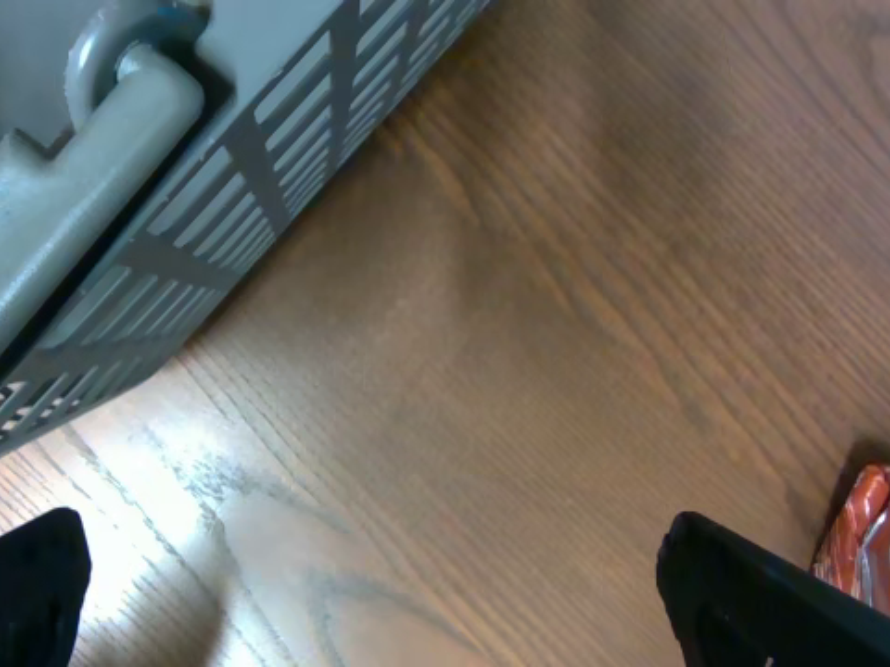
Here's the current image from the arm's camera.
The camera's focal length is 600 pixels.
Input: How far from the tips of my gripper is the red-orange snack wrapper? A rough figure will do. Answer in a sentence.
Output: Distance from the claw tips to the red-orange snack wrapper is estimated at 367 mm.
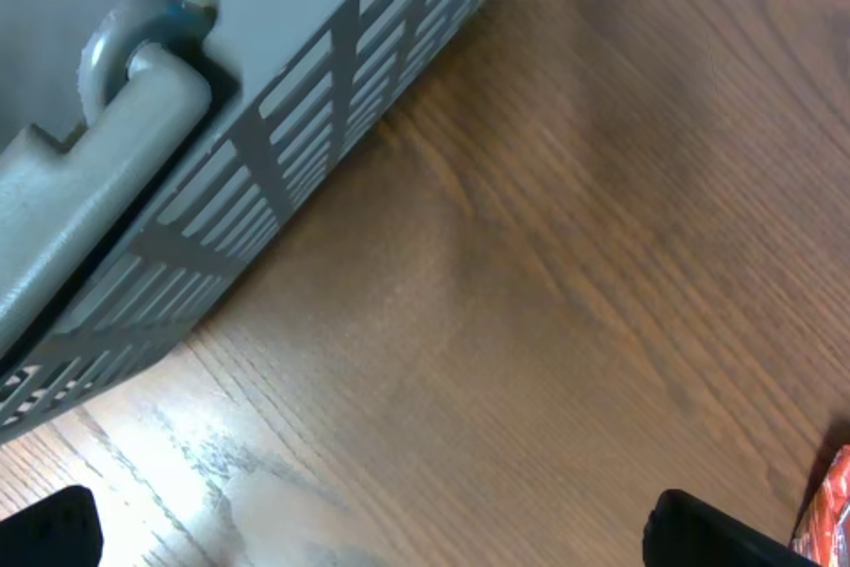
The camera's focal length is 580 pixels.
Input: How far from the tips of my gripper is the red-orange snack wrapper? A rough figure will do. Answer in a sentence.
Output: Distance from the claw tips to the red-orange snack wrapper is estimated at 367 mm.
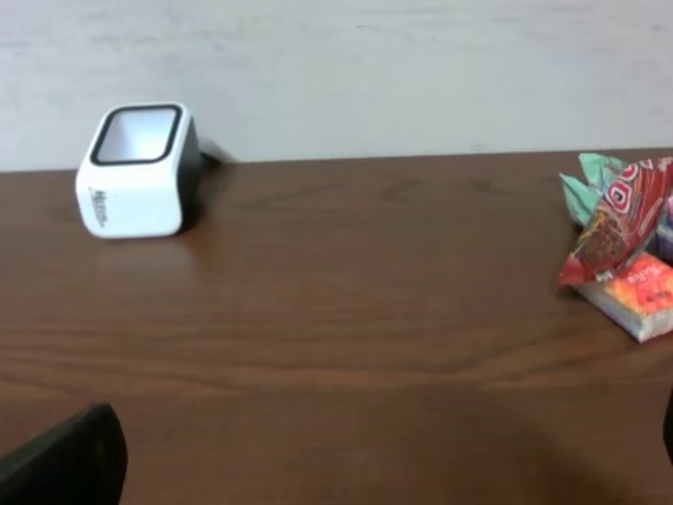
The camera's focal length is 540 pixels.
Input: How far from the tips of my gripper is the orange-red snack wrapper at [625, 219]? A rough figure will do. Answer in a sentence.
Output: Distance from the claw tips to the orange-red snack wrapper at [625, 219] is estimated at 339 mm.
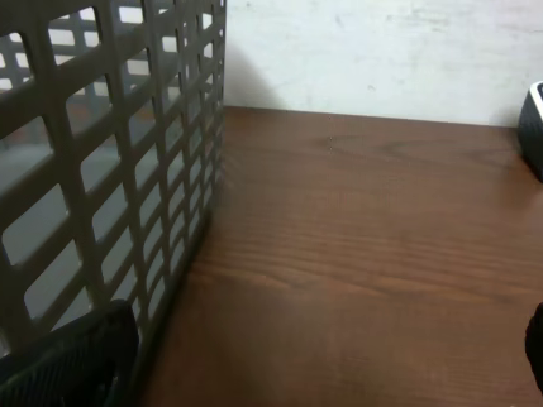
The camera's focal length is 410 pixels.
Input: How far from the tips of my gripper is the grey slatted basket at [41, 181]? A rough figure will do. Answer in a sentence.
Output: Distance from the claw tips to the grey slatted basket is estimated at 90 mm.
